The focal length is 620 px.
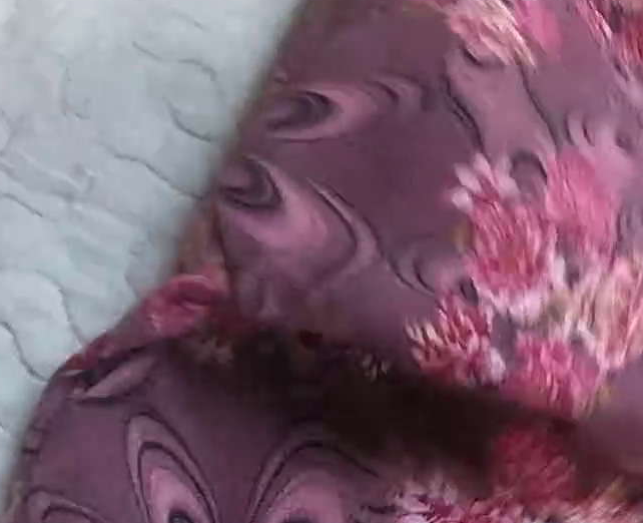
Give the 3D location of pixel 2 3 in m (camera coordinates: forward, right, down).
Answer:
(0.142, -0.087, -0.074)

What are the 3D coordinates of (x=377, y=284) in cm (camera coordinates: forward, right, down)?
(11.5, 1.0, 0.4)

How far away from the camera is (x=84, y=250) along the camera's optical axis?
13.2cm

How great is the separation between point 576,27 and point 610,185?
60mm

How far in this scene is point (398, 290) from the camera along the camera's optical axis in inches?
4.52

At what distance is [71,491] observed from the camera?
10.5 cm

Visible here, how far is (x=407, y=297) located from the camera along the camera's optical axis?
0.12m

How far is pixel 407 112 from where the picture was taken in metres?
0.13

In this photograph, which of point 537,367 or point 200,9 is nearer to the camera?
point 537,367

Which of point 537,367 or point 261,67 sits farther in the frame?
point 261,67

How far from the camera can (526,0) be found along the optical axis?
0.16m

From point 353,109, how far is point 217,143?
37 mm

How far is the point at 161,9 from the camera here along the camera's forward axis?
0.16 m

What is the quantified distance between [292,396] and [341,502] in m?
0.03

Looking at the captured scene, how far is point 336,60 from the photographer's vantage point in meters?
0.14

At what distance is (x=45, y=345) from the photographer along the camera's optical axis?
0.406ft

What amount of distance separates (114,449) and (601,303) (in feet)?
0.35

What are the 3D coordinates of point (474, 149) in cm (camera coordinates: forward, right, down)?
(13.1, 3.2, -2.5)

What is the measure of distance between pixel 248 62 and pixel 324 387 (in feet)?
0.29

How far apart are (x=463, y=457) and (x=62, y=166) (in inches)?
4.49
